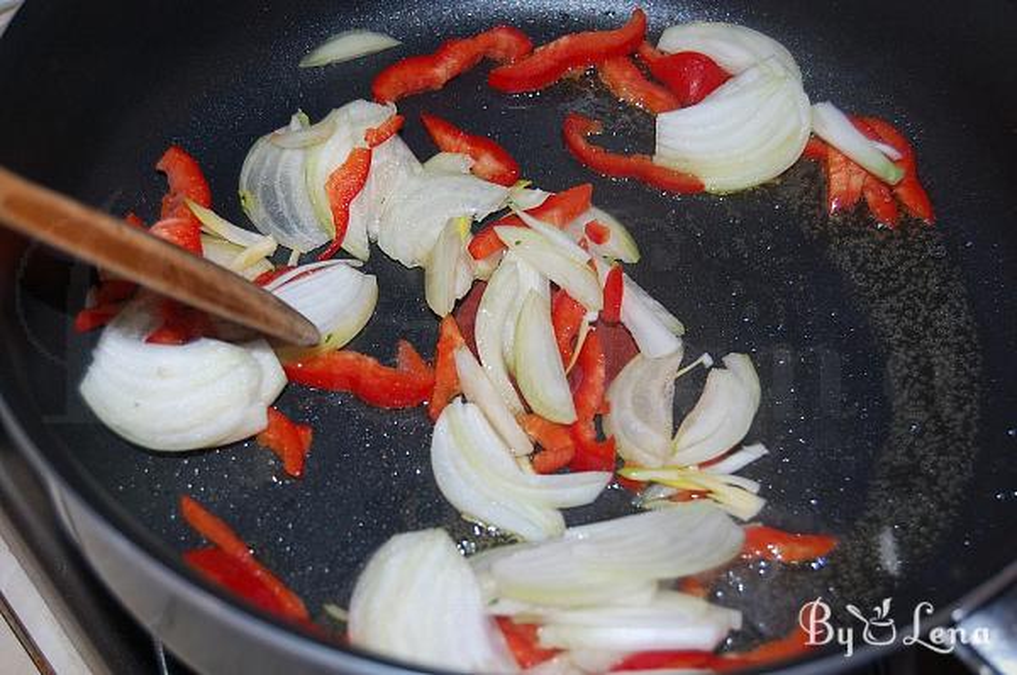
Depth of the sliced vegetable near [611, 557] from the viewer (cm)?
I'd estimate 42.6 cm.
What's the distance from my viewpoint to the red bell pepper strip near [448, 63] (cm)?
Maybe 53.5 cm.
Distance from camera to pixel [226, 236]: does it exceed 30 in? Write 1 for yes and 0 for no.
0
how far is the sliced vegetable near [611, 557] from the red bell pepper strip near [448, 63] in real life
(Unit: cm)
roughly 17.8 cm
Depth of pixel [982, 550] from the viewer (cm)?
Roughly 45.1 cm from the viewpoint.
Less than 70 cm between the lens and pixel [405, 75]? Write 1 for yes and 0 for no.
1
